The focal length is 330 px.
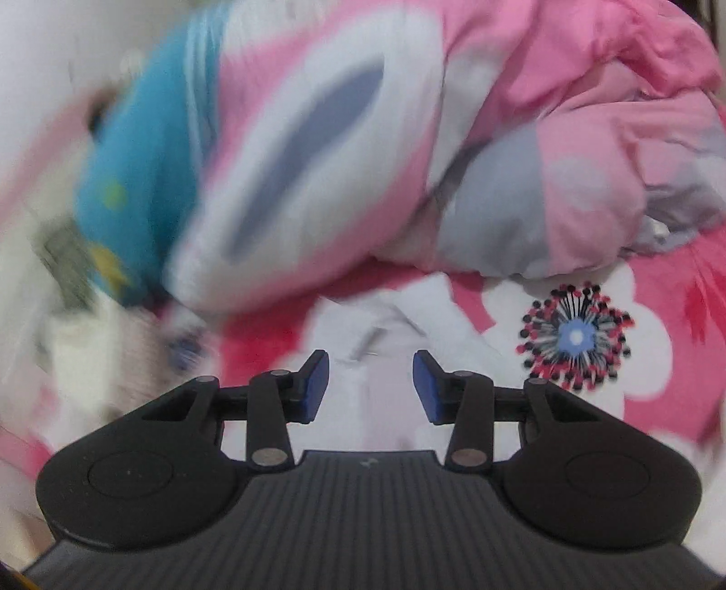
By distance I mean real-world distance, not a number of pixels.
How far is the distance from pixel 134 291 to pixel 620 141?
2.471 ft

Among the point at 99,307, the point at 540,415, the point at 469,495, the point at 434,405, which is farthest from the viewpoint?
the point at 99,307

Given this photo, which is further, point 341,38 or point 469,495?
point 341,38

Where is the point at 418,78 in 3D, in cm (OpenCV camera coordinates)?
(5.0, -20.0, 27.2)

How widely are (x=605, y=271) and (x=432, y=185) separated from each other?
0.215 metres

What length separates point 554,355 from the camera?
0.942 feet

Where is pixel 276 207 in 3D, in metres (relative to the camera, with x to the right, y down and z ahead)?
(-0.084, -0.079, 0.307)

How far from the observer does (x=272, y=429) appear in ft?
0.225

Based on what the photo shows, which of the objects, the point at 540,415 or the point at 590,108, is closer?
the point at 540,415

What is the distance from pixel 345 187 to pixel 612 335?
30.2 centimetres

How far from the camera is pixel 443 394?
96mm

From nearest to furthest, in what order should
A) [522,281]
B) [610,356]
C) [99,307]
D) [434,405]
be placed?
[434,405] → [610,356] → [522,281] → [99,307]

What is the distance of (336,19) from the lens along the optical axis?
279 millimetres

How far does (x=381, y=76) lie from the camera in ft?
0.896

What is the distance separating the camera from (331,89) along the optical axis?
27.6 centimetres

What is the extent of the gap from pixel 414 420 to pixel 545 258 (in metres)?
0.199

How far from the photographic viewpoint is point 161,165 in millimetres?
423

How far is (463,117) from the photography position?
290mm

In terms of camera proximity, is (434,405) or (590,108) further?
(590,108)

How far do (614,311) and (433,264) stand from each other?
0.211 m

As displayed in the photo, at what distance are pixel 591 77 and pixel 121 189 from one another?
709mm

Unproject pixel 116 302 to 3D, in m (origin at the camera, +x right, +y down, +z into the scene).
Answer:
(-0.450, 0.020, 0.494)

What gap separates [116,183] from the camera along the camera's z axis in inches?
16.11
